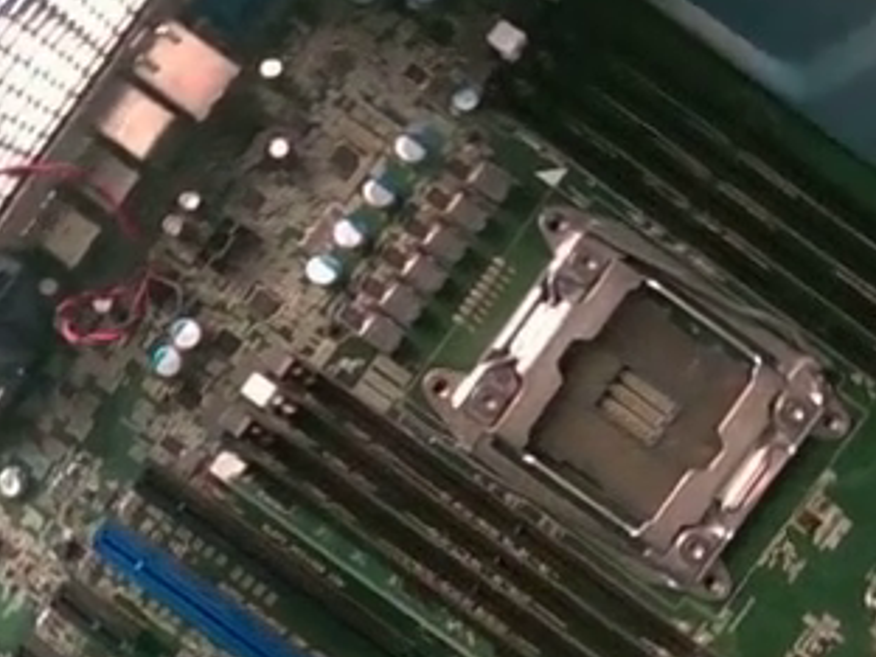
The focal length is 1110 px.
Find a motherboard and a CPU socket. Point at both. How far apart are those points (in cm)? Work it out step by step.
Motherboard: pixel (515, 391), depth ~ 30.6 cm
CPU socket: pixel (641, 400), depth ~ 30.9 cm
Offset in the image plane ~ 3.6 cm
Depth offset = 30.9 - 30.6 = 0.3 cm
Total distance = sqrt(offset in the image plane**2 + depth offset**2) = sqrt(3.6**2 + 0.3**2) = 3.6 cm
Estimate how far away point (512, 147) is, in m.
0.31
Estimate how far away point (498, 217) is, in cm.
31.0
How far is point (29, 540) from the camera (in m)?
0.32
